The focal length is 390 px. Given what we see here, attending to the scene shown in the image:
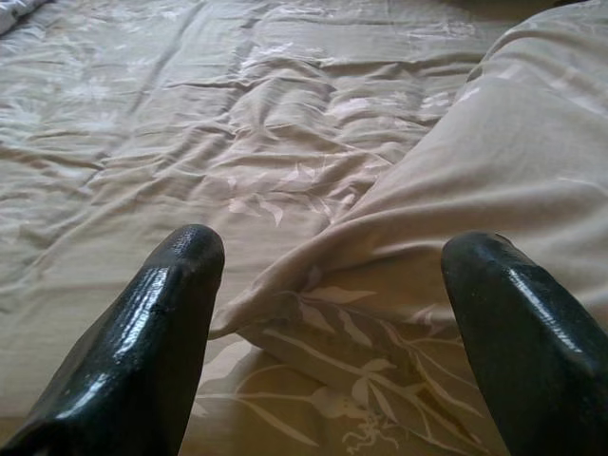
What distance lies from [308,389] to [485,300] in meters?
0.228

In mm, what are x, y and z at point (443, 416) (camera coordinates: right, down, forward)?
(91, 124, 247)

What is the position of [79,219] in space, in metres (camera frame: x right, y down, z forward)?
(-0.239, -0.007, 0.408)

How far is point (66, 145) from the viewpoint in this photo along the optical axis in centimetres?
50.3

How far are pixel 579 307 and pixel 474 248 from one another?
0.026m

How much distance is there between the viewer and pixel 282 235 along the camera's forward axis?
1.274 ft

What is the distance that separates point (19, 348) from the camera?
31.0cm

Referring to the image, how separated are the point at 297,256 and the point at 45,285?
10.12 inches

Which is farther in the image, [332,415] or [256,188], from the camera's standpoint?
[256,188]

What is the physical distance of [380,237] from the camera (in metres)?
0.232

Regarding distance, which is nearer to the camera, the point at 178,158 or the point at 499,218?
the point at 499,218

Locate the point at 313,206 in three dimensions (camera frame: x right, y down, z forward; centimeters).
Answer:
(1.1, -2.1, 41.5)

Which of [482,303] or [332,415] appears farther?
[332,415]

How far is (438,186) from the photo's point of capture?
25.8cm

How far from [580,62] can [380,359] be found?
40.4 centimetres

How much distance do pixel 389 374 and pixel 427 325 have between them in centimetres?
6.3

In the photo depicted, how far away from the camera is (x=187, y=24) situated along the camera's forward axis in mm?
781

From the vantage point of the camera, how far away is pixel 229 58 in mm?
672

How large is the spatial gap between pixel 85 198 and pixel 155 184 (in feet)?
0.255

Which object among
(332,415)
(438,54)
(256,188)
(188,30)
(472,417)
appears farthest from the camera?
(188,30)

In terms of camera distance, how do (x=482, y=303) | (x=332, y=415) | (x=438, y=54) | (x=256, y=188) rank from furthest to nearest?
(x=438, y=54) → (x=256, y=188) → (x=332, y=415) → (x=482, y=303)

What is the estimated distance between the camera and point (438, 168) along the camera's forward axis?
27.7 cm

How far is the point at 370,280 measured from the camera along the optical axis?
0.775ft
